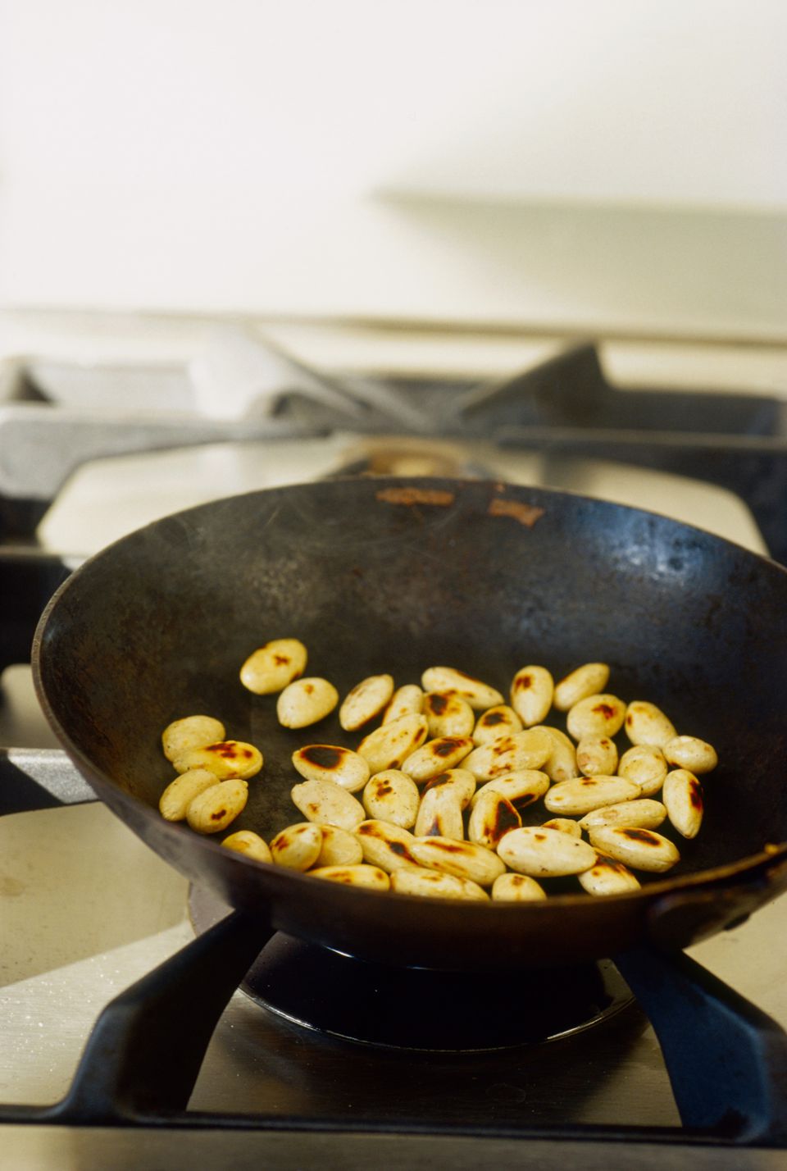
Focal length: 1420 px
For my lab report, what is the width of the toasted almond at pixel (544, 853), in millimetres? Close to 11 mm.
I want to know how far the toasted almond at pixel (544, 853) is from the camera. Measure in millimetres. It's about 336 mm away.
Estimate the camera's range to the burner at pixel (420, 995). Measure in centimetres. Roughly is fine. About 33 cm from the camera.
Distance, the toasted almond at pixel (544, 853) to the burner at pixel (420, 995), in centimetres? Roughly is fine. Straight line: 4 cm.
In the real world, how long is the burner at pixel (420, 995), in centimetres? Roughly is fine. Around 10 cm long.
